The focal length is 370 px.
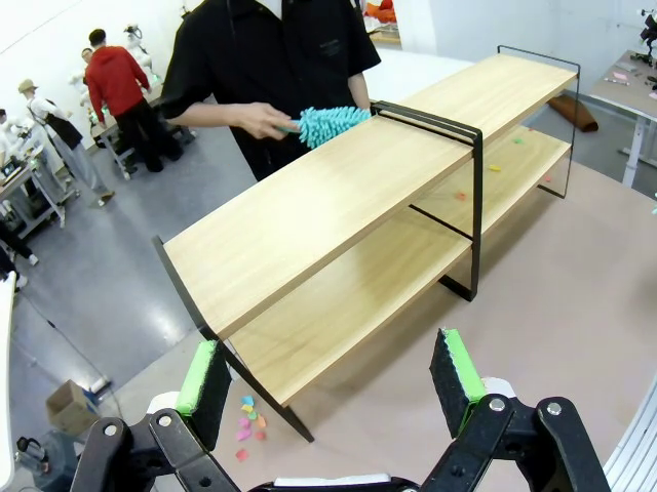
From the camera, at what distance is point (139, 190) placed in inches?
131.67

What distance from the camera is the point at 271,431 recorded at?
1.962ft

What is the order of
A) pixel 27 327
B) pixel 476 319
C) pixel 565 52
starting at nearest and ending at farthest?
pixel 476 319
pixel 27 327
pixel 565 52

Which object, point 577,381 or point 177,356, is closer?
point 577,381

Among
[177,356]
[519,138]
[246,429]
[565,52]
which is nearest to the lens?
[246,429]

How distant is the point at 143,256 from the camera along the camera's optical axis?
2.532m

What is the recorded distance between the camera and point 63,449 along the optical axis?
3.644 feet

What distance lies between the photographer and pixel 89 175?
3106 mm

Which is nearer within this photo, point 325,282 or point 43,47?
point 325,282

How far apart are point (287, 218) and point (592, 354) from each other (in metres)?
0.576

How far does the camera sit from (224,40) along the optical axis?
675mm

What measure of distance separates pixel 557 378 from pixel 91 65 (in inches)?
139.20

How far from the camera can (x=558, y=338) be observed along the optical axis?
0.577 metres

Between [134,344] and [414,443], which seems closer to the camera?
[414,443]

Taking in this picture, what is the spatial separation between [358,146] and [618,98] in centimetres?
160.7

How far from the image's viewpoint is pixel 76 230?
3197mm

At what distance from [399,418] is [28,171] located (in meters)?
3.980

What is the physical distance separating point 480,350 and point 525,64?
0.598 metres

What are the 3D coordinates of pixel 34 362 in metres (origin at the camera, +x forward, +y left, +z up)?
(1.781, 1.883, -0.712)

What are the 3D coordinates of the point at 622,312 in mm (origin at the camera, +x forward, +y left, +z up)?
(563, -578, -119)

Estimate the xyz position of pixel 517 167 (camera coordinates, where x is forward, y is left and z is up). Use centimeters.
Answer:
(69.0, -39.2, 17.4)

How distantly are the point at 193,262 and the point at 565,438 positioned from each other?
0.415 meters

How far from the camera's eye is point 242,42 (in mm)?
685
